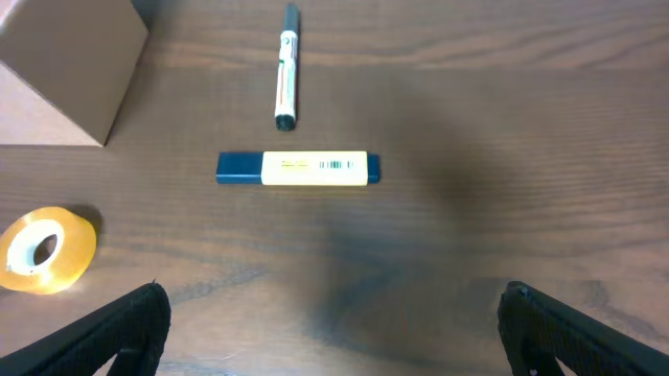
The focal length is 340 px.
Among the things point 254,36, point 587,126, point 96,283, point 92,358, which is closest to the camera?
point 92,358

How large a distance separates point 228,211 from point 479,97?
22.0cm

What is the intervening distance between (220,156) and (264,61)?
11.2 cm

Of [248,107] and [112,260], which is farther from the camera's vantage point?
[248,107]

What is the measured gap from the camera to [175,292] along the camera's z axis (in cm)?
22.2

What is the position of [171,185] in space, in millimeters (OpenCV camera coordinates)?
(-121, -1, 257)

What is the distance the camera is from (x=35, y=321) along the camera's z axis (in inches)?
8.56

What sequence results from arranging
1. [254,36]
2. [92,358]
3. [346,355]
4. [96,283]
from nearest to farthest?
[92,358], [346,355], [96,283], [254,36]

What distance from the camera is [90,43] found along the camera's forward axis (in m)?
0.257

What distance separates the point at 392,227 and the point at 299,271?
7.0 centimetres

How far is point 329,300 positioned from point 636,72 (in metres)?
0.317

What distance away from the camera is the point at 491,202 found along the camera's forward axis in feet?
0.788

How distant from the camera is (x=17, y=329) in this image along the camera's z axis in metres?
0.216

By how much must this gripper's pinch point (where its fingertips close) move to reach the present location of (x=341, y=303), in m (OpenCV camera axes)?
(0.007, 0.039, 0.120)

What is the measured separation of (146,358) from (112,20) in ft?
0.980

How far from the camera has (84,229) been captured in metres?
0.234

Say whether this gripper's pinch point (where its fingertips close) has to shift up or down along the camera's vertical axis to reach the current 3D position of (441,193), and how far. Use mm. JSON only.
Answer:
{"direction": "up", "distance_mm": 30}

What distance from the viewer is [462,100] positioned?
0.280 m

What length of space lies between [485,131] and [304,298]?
0.613 ft

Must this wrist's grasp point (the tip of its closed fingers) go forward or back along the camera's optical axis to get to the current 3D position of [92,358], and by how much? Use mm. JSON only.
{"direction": "back", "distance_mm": 28}

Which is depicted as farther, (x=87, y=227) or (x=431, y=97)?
(x=431, y=97)

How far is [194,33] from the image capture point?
32.8 cm

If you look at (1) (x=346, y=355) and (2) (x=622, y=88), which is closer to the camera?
(1) (x=346, y=355)

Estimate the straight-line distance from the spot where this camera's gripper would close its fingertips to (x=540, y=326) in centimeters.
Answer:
5.2

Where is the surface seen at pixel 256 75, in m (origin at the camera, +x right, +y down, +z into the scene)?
(-0.066, -0.099, 0.301)

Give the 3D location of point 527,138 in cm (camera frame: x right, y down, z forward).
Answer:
(15.2, -3.8, 26.2)

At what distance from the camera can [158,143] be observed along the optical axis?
274mm
